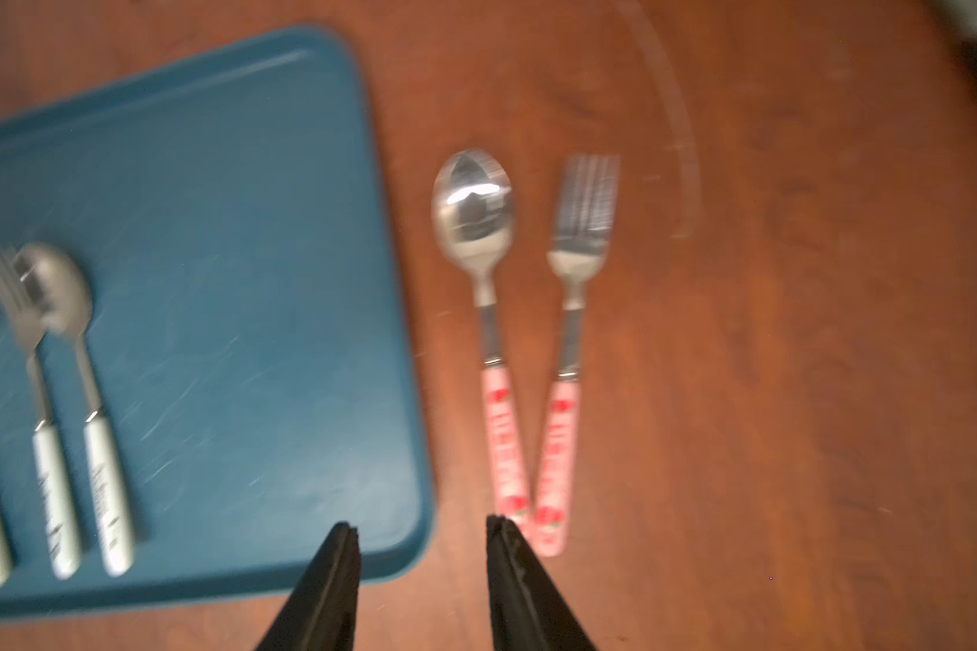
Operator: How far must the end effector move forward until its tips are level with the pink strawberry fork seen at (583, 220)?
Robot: 13.2 cm
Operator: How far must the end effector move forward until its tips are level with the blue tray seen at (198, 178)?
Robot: 16.7 cm
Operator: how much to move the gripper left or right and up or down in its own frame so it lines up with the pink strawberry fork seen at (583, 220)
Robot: right by 7.4 cm, then up by 4.4 cm
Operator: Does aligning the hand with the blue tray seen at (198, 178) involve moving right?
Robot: no
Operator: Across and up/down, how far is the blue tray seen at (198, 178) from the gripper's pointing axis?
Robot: left by 13.2 cm, then up by 5.7 cm
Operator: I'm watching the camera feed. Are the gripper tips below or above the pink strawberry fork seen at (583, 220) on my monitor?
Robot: below
